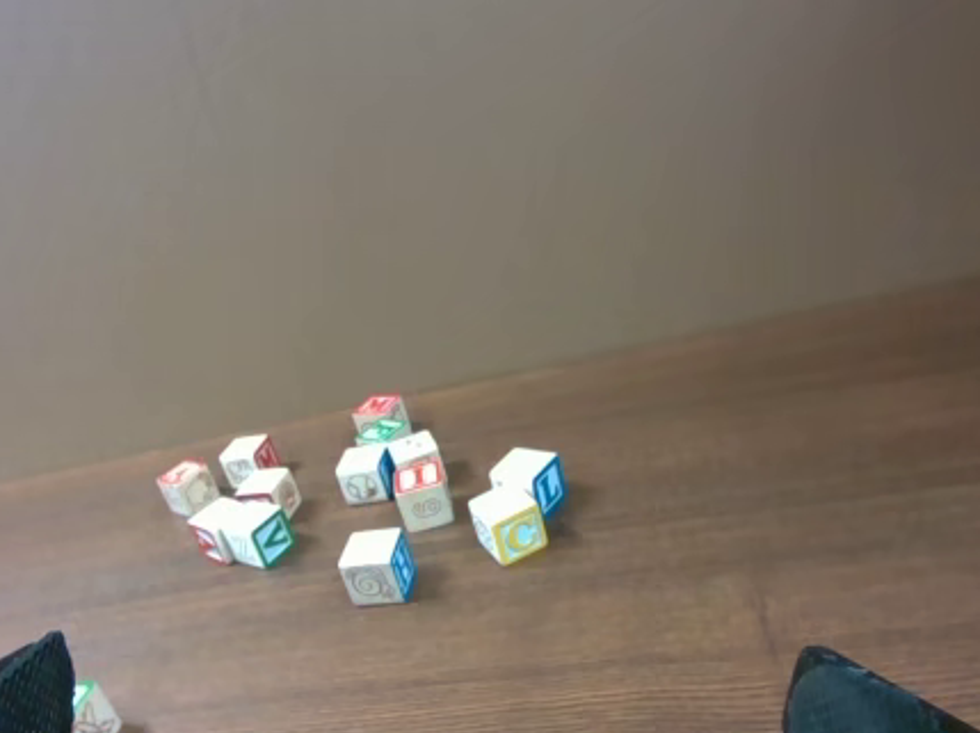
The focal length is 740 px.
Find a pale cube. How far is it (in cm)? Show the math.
Pixel: (505, 510)
Endpoints: (492, 489), (524, 555)
Apparent size = √((524 − 492)² + (555 − 489)²) = 73 px
Physical size ≈ 4.0 cm
Distance = focal length × physical size / apparent size = 740 × 4.0 / 73 = 40.5 cm
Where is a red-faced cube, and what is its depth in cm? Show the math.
Pixel: (423, 498)
Endpoints: (415, 464), (429, 528)
Apparent size = √((429 − 415)² + (528 − 464)²) = 66 px
Physical size ≈ 4.1 cm
Distance = focal length × physical size / apparent size = 740 × 4.1 / 66 = 46.0 cm
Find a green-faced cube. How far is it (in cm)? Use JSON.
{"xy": [99, 722], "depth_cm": 36.7}
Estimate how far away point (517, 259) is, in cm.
58.6
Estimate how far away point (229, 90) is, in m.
0.546
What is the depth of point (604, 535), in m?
0.406
